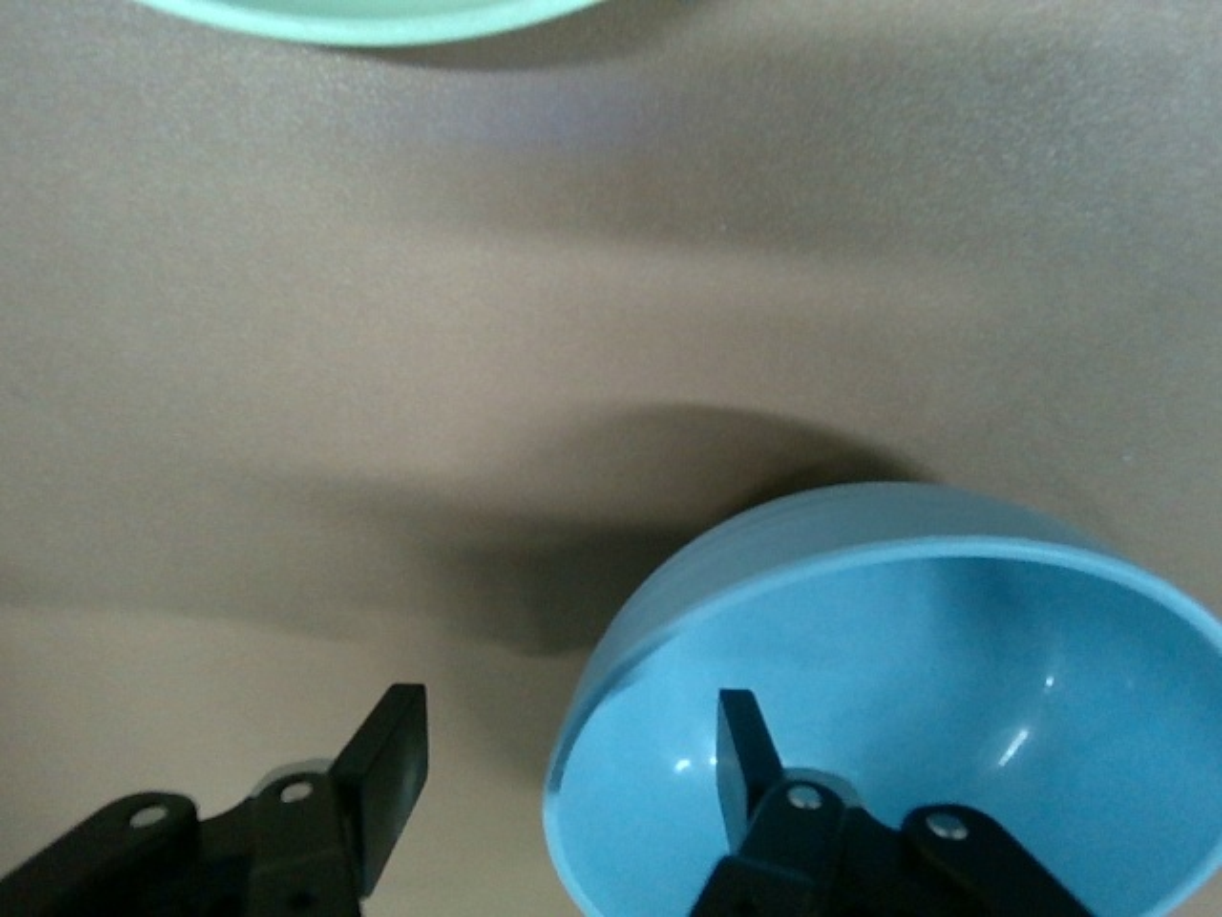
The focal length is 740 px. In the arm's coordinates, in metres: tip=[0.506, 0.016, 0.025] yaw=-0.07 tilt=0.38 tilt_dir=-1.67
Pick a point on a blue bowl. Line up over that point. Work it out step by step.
Blue bowl: at (919, 707)
Where the gripper would land: (570, 746)
Error right in the image ≈ 0.089 m
Error up in the image ≈ -0.017 m, ignoring height (the point only appears above the landing spot because of the viewpoint)
Image right, in the arm's axes = (cos(yaw), sin(yaw)) = (cos(-0.07), sin(-0.07)) = (0.998, -0.070)
Image up, in the arm's axes = (-sin(yaw), cos(yaw)) = (0.070, 0.998)
Move = error right * image right + error up * image up = 0.089 * (0.998, -0.070) + (-0.017) * (0.070, 0.998) = (0.088, -0.023) m
New position = tip + move = (0.506, 0.016) + (0.088, -0.023) = (0.594, -0.007) m
Length of the move = sqrt(0.088^2 + (-0.023)^2) = 0.091 m
Lined up before moving (within 0.02 m)? 0.091 >= 0.02, so no
